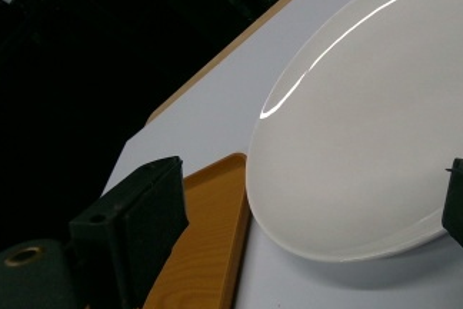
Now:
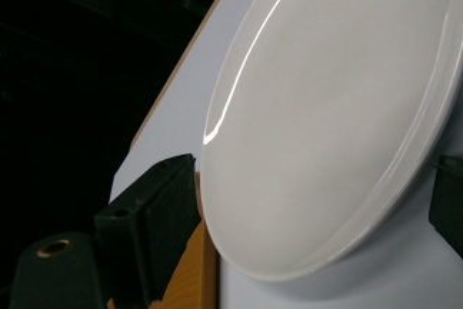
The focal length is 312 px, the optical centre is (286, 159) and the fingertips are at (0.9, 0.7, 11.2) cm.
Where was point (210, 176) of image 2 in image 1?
[260, 149]
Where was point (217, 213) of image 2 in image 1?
[261, 183]
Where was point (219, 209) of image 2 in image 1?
[263, 180]
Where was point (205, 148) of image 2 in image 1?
[260, 122]
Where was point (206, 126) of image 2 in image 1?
[265, 104]
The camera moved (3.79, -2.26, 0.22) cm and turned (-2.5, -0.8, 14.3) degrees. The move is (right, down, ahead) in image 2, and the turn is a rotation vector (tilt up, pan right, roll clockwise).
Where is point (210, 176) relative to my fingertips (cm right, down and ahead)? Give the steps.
Match in image 1: (260, 149)
Lens distortion: small
With the camera's turn undone = (260, 149) rotated by (2.5, 0.8, -14.3) degrees = (261, 142)
Parallax in x = 261 - 210 = 51 px
Pixels from centre = 261 - 286 = -25 px
Depth = (focal length * move right - pixels from centre * move ahead) / parallax = (312 * 3.79 - (-25) * 0.22) / 51 = (1182.48 - (-5.5)) / 51 = 1187.98 / 51 = 23.3 cm
Right of the camera = (x - centre x) * depth / focal length = (210 - 286) * 23.3 / 312 = -5.7 cm
Down from the camera = (y - centre y) * depth / focal length = (176 - 159) * 23.3 / 312 = 1.3 cm
From the fingertips = (right, down, depth) - fingertips = (-5.7, 1.3, 23.3) - (0.9, 0.7, 11.2) = (-6.6, 0.6, 12.1) cm
Between the fingers? no
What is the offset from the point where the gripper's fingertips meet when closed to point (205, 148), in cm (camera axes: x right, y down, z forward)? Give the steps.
Match in image 1: (260, 122)
Lens distortion: small
With the camera's turn undone = (260, 122) rotated by (2.5, 0.8, -14.3) degrees = (254, 115)
Parallax in x = 254 - 205 = 49 px
Pixels from centre = 254 - 286 = -32 px
Depth = (focal length * move right - pixels from centre * move ahead) / parallax = (312 * 3.79 - (-32) * 0.22) / 49 = (1182.48 - (-7.04)) / 49 = 1189.52 / 49 = 24.3 cm
Right of the camera = (x - centre x) * depth / focal length = (205 - 286) * 24.3 / 312 = -6.3 cm
Down from the camera = (y - centre y) * depth / focal length = (148 - 159) * 24.3 / 312 = -0.9 cm
From the fingertips = (right, down, depth) - fingertips = (-6.3, -0.9, 24.3) - (0.9, 0.7, 11.2) = (-7.2, -1.6, 13.1) cm
Between the fingers? no
